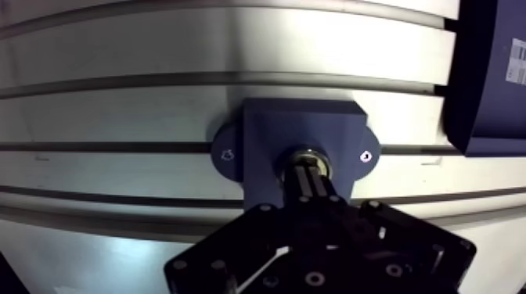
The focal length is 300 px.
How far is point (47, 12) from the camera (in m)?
0.157
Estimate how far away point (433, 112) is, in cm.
19.5
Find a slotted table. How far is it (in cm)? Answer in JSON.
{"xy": [117, 102], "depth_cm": 19.2}
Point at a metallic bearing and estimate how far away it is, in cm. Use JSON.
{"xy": [326, 165], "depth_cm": 18.0}
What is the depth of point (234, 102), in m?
0.194
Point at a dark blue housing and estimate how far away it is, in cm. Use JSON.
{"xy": [304, 125], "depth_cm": 17.6}
